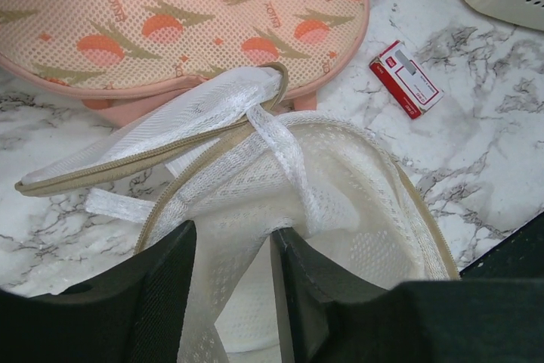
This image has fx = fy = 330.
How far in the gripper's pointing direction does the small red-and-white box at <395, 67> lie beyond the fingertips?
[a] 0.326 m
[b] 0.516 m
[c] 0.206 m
c
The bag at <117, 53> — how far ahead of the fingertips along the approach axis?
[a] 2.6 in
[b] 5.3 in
b
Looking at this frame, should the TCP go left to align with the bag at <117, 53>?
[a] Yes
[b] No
a
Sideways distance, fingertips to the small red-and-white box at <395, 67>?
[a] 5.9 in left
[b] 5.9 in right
b
